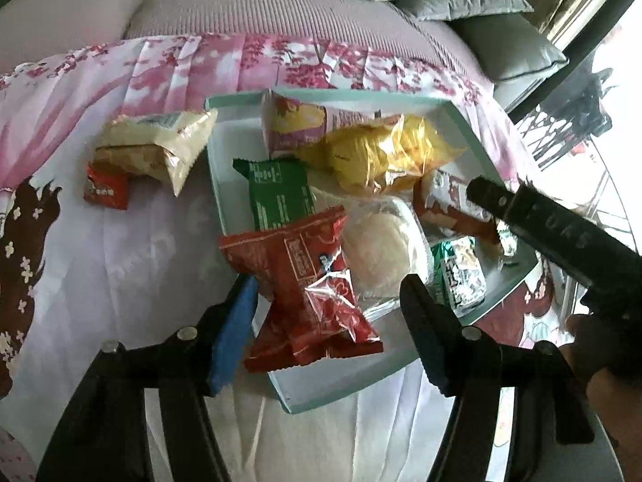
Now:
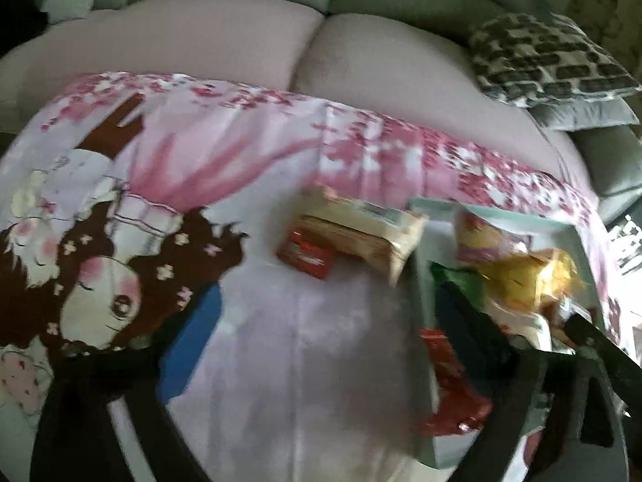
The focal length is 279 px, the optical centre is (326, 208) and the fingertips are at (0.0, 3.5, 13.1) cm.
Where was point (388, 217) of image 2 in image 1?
[166, 121]
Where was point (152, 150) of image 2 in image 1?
out of view
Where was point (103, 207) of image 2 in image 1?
out of view
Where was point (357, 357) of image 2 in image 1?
[166, 285]
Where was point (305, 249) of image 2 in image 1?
[98, 182]
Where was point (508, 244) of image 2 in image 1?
[338, 121]
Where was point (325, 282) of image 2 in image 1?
[127, 211]
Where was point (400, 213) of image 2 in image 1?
[180, 114]
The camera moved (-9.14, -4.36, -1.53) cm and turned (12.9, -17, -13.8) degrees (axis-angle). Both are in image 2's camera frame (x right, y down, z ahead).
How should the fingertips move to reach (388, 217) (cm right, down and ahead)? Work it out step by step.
Same point in image 1: (166, 121)
Lens distortion: too large to triangulate
Estimated depth ≈ 20.6 cm
Right of the camera = (x − centre x) × depth ÷ focal length = (388 − 326) × 20.6 ÷ 279 = 4.6 cm
Down from the camera = (y − centre y) × depth ÷ focal length = (217 − 208) × 20.6 ÷ 279 = 0.7 cm
From the fingertips = (right, down, depth) − fingertips = (4.6, 0.7, 20.6) − (0.0, 3.5, 13.1) = (4.6, -2.8, 7.5) cm
Between the fingers? no
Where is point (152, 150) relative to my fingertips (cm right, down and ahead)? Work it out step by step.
Same point in image 1: out of view, so can't triangulate
Estimated depth ≈ 24.3 cm
Right of the camera ≈ -18.1 cm
Down from the camera ≈ -6.0 cm
From the fingertips = (right, down, depth) − fingertips = (-18.1, -6.0, 24.3) − (0.0, 3.5, 13.1) = (-18.1, -9.5, 11.2) cm
Between the fingers? no
